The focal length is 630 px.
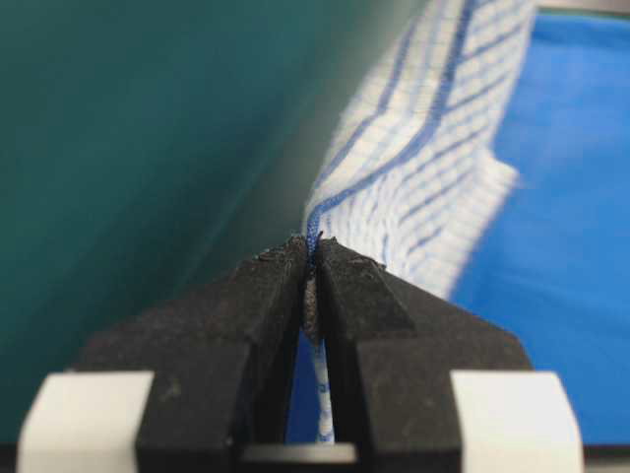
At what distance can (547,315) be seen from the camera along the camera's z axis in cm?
39.2

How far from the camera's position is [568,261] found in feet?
1.366

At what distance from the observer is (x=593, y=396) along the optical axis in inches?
13.82

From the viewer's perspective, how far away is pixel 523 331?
15.28 inches

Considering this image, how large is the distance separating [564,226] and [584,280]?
1.92 inches

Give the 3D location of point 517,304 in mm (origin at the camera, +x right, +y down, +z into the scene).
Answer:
(137, 46, 402)

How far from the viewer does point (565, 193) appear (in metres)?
0.457

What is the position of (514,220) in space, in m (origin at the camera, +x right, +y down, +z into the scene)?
(0.151, -0.009, 0.450)

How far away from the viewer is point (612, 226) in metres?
0.430

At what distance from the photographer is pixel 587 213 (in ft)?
1.450

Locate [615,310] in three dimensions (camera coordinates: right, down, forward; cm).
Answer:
(19.2, 4.9, 38.5)

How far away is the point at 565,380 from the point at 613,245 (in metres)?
0.111

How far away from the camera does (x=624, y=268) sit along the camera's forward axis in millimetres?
405

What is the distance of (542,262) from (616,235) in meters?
0.056

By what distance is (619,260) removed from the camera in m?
0.410
